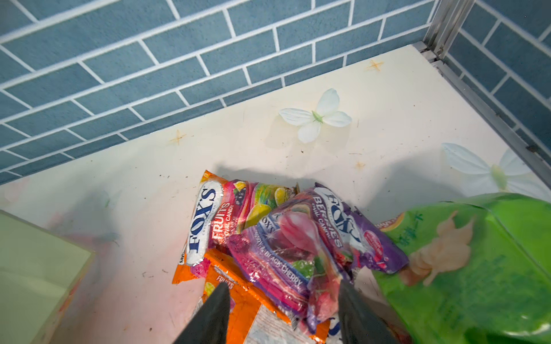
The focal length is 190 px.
<question>Camera-to-pixel (471, 185) range? Report lengths in centimetres. Roughly is fine. Spell it out.</question>
<answer>Twenty-four centimetres</answer>
<question>Is distance camera to pixel (169, 13) smaller than 36 centimetres? (Y/N)</question>
<answer>Y</answer>
<question>So how far away from us is pixel (391, 45) in this picture? Report lengths in centimetres. Roughly is fine. Spell it out.</question>
<answer>Thirty-seven centimetres</answer>
<question>What depth does the camera see pixel (335, 184) at? Report lengths in centimetres. Roughly is fine. Spell it out.</question>
<answer>Twenty-seven centimetres</answer>
<question>between pixel (325, 240) and pixel (166, 173) which is further from camera</question>
<answer>Pixel (166, 173)</answer>
<question>what is distance of pixel (342, 135) to the camera
Report lengths in centimetres. Roughly is fine. Spell it out.</question>
<answer>Thirty centimetres</answer>
